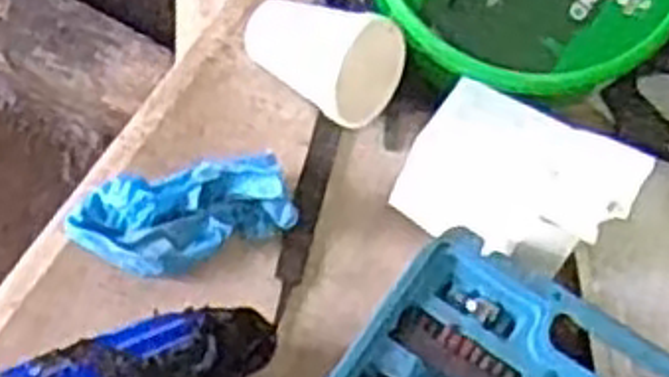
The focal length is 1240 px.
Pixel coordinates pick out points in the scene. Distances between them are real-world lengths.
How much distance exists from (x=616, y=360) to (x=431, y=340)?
124mm

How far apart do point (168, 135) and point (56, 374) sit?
0.685 feet

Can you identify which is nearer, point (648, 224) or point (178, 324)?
point (178, 324)

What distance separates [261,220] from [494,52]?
19.4 cm

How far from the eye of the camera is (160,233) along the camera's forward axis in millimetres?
825

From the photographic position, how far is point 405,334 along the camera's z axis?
0.79m

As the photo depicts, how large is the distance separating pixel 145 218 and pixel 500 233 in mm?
235

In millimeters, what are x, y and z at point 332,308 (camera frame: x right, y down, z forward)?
(-1, 80, 831)

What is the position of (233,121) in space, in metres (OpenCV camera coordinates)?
(-0.072, -0.048, 0.892)

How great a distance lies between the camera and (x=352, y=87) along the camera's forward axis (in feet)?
2.83

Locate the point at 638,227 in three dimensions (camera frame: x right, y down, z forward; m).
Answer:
(0.210, 0.027, 0.865)

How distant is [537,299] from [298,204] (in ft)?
0.59

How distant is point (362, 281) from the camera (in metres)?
0.84

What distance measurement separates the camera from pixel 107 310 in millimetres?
809

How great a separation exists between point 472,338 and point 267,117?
8.94 inches

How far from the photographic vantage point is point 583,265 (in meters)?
0.85

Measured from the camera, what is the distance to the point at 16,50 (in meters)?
1.75

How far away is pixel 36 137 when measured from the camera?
66.68 inches

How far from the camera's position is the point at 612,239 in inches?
34.00

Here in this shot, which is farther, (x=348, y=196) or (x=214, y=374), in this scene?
(x=348, y=196)
